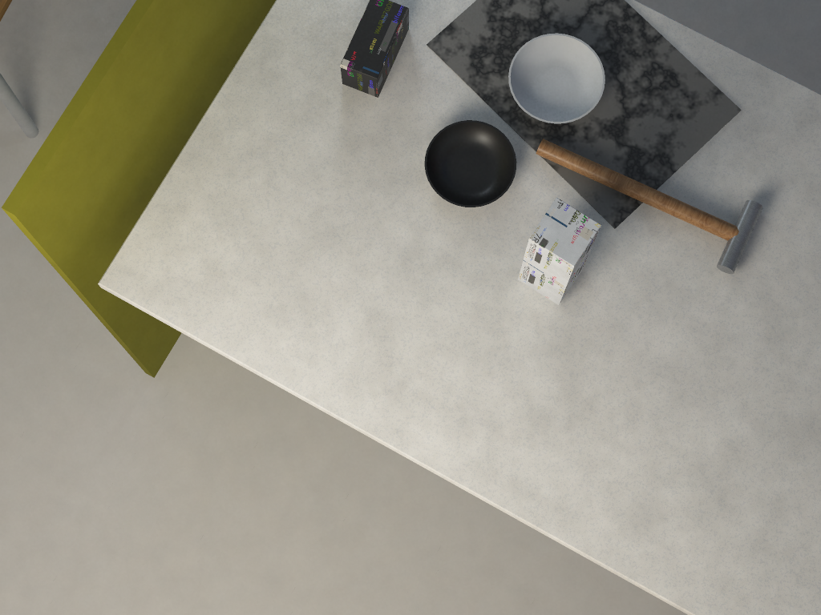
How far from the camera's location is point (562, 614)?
2940 mm

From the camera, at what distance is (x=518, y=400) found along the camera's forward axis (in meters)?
2.210

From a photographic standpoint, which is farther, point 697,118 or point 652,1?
point 652,1

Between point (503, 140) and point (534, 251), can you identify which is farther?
point (503, 140)

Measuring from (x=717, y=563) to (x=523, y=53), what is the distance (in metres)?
0.801

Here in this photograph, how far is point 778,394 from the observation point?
2212mm

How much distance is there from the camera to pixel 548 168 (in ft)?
7.521

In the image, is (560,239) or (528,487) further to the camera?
(528,487)

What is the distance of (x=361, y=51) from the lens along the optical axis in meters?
2.255

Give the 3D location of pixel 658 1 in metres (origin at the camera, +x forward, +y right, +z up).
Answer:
(3.238, 0.523, 0.646)

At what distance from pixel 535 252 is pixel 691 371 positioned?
1.057 ft

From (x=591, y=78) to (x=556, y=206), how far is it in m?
0.342

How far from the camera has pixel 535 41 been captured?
2308mm

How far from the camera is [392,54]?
7.519 ft

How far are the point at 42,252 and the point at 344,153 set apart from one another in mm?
466

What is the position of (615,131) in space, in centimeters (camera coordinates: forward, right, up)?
(230.3, 30.7, 26.4)

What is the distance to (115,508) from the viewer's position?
298.9 cm

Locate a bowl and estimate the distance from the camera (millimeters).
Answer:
[470, 163], 2290 millimeters
